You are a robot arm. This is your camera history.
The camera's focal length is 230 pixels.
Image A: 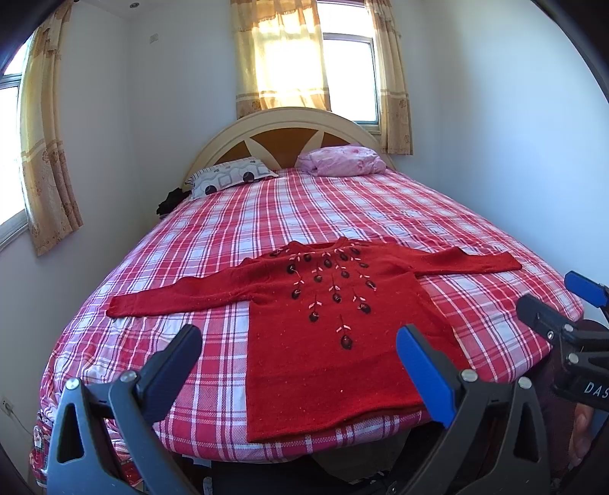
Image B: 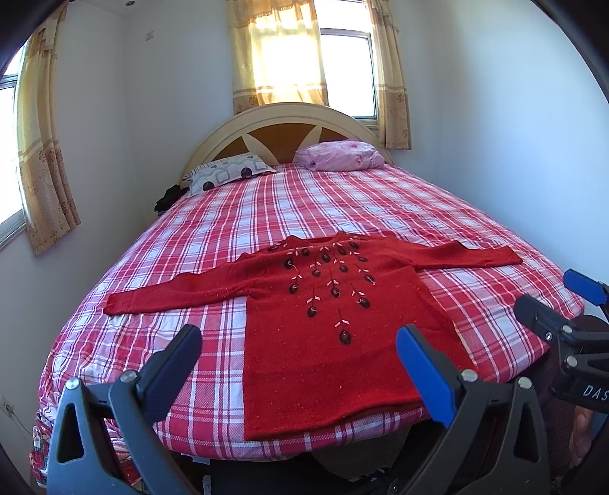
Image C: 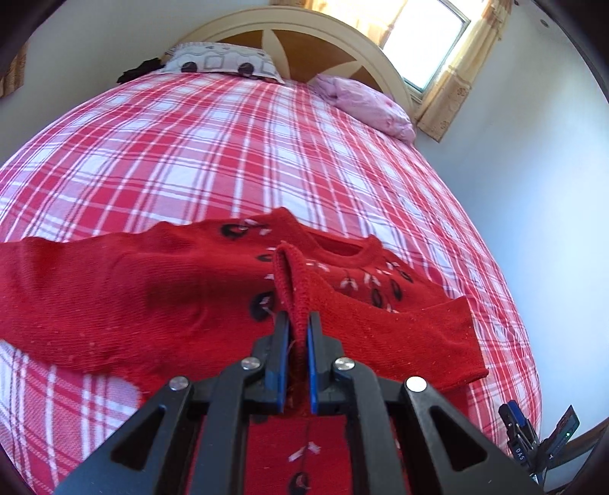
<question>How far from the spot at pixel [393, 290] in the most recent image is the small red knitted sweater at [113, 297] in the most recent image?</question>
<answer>1.0 feet</answer>
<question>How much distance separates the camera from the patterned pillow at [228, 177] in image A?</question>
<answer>4.7 feet</answer>
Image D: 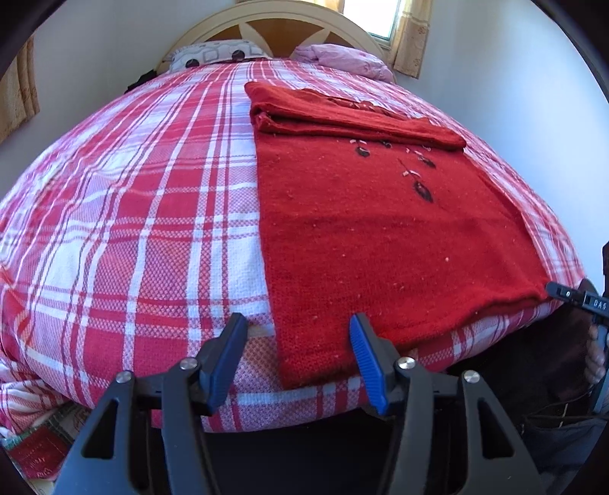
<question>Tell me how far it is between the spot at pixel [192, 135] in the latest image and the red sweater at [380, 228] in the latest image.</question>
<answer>0.8 feet</answer>
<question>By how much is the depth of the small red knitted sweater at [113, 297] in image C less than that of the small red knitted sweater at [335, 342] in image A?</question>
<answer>0.7 feet</answer>
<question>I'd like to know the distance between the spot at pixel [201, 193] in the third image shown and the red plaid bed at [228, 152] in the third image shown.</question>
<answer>0.4 feet</answer>
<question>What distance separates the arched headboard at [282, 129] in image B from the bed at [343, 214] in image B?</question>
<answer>4.2 feet</answer>
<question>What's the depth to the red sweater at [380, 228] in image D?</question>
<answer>0.5 feet</answer>
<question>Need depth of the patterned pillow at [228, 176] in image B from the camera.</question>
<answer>4.7 feet</answer>
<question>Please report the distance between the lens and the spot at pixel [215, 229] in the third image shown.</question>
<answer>0.8 feet</answer>
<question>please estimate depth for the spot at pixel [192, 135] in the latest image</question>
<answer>0.8 feet</answer>
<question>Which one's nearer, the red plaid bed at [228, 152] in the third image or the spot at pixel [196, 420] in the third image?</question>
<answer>the spot at pixel [196, 420] in the third image</answer>
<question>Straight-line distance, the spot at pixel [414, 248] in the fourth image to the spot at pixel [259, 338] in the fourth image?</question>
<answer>0.4 feet</answer>
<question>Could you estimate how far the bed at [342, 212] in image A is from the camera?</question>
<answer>2.9 feet</answer>
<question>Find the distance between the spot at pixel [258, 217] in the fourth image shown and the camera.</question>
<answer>0.5 feet</answer>
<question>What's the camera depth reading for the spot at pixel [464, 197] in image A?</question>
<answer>5.7 feet</answer>
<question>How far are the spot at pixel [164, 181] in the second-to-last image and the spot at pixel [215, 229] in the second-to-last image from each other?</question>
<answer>0.4 feet</answer>
